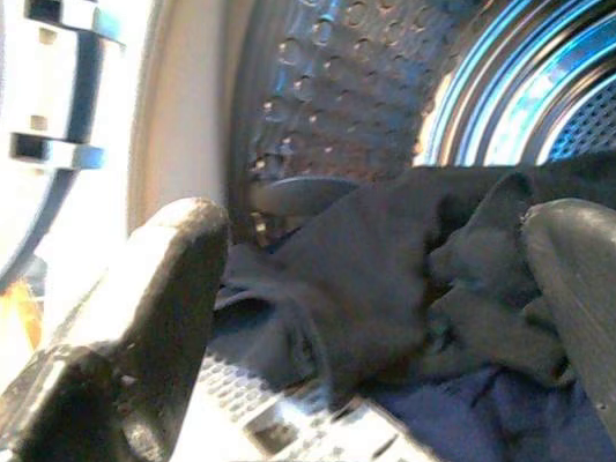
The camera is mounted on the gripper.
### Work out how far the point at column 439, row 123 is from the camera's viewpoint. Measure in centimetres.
60 cm

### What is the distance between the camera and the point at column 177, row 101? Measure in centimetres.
29 cm

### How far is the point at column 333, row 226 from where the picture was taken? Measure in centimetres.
29 cm

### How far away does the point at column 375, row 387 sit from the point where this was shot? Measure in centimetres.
21 cm

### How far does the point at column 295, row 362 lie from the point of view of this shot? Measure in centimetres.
22 cm

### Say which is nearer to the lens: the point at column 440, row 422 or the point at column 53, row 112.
The point at column 440, row 422

